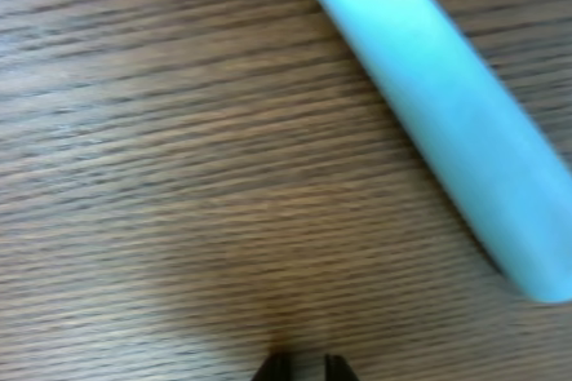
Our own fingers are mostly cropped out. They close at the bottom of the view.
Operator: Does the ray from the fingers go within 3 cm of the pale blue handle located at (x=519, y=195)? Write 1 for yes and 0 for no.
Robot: 0
